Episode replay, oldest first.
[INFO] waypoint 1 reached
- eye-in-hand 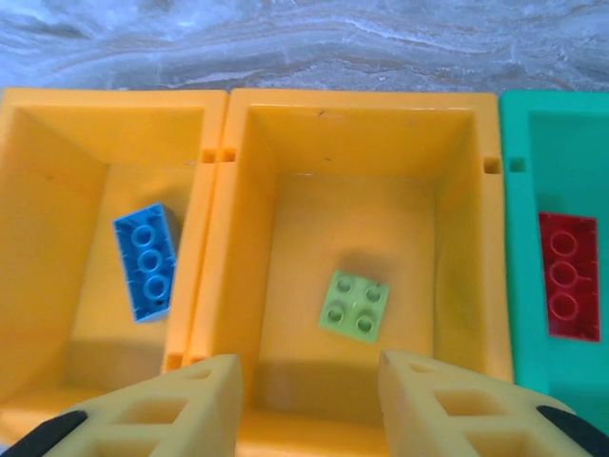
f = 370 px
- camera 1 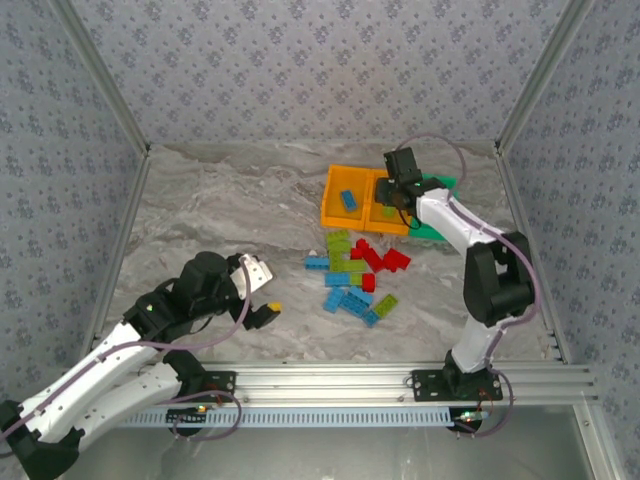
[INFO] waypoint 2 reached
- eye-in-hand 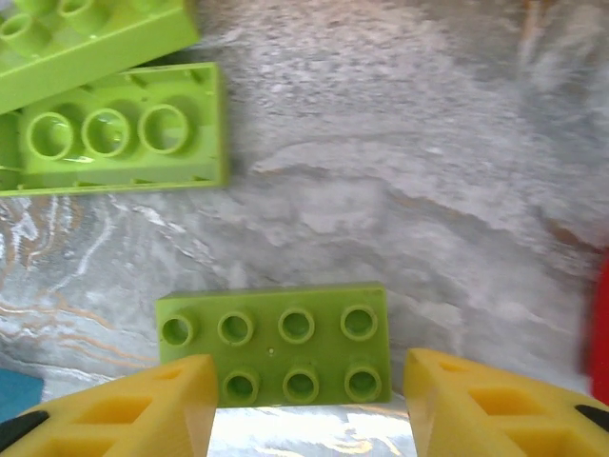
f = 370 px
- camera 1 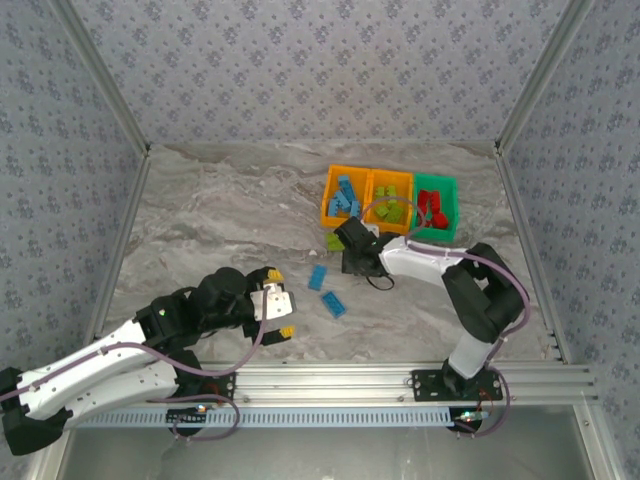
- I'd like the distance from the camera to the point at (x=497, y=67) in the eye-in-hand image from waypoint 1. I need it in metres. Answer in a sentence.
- The z-distance from the camera to the point at (x=497, y=67) in the eye-in-hand image from waypoint 1 is 0.248 metres.
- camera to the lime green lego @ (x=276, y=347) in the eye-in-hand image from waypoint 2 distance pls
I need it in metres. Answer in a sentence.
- Measured from the camera, the lime green lego @ (x=276, y=347) in the eye-in-hand image from waypoint 2 is 0.096 metres away.
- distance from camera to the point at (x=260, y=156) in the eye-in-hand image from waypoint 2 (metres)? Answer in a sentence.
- The estimated depth of the point at (x=260, y=156) in the eye-in-hand image from waypoint 2 from the camera is 0.109 metres.
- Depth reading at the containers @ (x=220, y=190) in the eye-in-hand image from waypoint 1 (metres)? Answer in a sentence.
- The camera is separated from the containers @ (x=220, y=190) in the eye-in-hand image from waypoint 1 by 0.161 metres.
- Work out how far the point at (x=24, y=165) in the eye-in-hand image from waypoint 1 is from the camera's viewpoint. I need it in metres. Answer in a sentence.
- Looking through the camera, the point at (x=24, y=165) in the eye-in-hand image from waypoint 1 is about 0.191 metres away.
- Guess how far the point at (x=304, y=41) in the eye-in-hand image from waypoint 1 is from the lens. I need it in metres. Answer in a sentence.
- The scene depth at the point at (x=304, y=41) in the eye-in-hand image from waypoint 1 is 0.270 metres.
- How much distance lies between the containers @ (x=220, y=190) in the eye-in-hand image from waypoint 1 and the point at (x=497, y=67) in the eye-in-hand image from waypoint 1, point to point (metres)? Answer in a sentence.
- The vector from the containers @ (x=220, y=190) in the eye-in-hand image from waypoint 1 to the point at (x=497, y=67) in the eye-in-hand image from waypoint 1 has a length of 0.209 metres.
